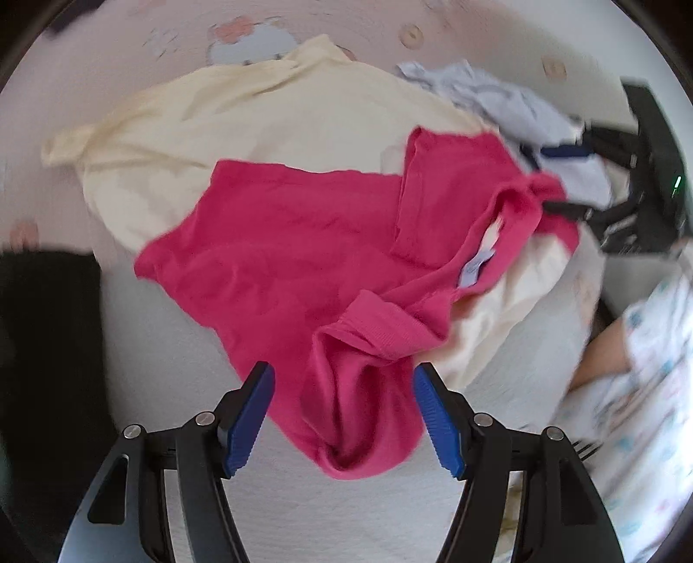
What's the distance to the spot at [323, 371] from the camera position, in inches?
It's about 4.8 inches away.
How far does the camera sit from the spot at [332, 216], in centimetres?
20.0 centimetres from the camera.
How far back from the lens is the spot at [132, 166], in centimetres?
I'd say 21.0 centimetres.
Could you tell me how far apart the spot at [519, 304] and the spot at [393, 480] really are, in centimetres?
About 15.2 centimetres, straight-line.
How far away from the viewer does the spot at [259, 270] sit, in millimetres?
174 millimetres, roughly.
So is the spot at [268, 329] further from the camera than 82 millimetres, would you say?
yes
